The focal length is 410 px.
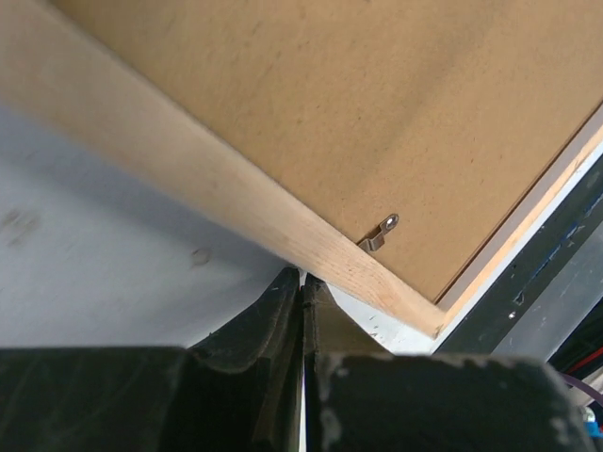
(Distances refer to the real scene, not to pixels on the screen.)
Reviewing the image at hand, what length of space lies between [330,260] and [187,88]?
0.264 feet

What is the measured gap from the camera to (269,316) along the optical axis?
97mm

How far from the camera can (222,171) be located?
108mm

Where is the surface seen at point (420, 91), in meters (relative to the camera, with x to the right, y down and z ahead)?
(0.041, -0.046, 0.138)

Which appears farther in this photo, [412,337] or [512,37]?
[412,337]

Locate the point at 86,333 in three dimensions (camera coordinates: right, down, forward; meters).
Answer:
(-0.059, 0.030, 0.113)

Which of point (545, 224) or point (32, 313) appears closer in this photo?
point (32, 313)

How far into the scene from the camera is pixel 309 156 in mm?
124

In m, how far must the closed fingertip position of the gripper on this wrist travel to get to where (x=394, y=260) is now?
0.052

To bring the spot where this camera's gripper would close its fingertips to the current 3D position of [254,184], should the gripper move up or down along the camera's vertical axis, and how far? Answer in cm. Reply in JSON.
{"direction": "up", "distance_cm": 3.1}

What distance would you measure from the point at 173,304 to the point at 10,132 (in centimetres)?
6.5

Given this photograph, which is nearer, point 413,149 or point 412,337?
point 413,149

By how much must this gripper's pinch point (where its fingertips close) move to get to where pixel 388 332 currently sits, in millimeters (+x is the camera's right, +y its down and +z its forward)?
(48, 41, 76)

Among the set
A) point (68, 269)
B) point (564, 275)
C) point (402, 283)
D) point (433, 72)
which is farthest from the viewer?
point (564, 275)

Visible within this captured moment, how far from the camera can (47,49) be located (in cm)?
7.5

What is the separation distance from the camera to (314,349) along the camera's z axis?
0.077m

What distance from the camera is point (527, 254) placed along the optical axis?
310 mm

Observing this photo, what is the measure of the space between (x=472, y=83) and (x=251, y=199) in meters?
0.098

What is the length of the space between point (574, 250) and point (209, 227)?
0.399m

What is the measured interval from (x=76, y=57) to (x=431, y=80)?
10.7cm

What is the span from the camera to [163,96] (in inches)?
3.59

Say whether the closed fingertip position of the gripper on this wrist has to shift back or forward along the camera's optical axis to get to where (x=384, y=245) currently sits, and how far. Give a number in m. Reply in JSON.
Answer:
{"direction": "forward", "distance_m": 0.021}

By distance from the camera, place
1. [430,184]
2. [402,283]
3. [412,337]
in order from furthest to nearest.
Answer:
[412,337] > [402,283] > [430,184]

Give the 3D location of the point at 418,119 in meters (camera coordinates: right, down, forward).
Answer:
(0.042, -0.038, 0.145)

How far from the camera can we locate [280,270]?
5.81 inches

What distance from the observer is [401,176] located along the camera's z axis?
0.509ft

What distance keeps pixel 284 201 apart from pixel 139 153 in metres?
0.045
